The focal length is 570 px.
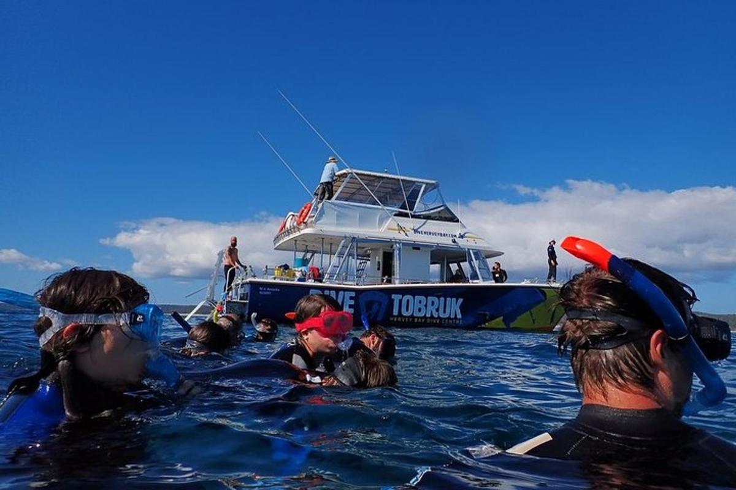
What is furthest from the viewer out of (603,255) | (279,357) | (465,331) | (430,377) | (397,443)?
(465,331)

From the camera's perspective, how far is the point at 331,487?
7.38 ft

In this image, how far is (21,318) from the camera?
48.9ft

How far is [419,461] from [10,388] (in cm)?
201

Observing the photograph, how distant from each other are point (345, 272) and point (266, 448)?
15.2m

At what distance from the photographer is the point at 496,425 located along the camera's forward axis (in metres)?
3.84

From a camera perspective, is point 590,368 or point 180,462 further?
point 180,462

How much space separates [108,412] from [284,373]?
1805 millimetres

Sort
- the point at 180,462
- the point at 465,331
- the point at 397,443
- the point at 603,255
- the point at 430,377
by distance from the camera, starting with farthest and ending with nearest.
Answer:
1. the point at 465,331
2. the point at 430,377
3. the point at 397,443
4. the point at 180,462
5. the point at 603,255

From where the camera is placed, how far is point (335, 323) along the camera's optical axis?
450cm

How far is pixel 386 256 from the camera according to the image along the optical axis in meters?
19.2

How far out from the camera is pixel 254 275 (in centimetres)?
1602

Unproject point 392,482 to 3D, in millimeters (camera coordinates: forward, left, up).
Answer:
(2381, -101, -996)

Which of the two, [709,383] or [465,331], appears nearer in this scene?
[709,383]

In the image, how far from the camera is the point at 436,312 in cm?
1605

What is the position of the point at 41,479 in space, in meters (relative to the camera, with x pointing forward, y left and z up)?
(2.08, 1.19, -0.86)

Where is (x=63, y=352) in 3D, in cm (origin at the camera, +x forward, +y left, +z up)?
(253, 135, -48)

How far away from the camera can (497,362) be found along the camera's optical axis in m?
8.10

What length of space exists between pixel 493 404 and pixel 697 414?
1.58 meters

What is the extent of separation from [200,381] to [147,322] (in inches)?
63.9

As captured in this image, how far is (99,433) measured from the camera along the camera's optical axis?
263 centimetres

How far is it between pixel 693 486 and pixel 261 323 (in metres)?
9.36

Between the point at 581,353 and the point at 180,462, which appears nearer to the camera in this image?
the point at 581,353
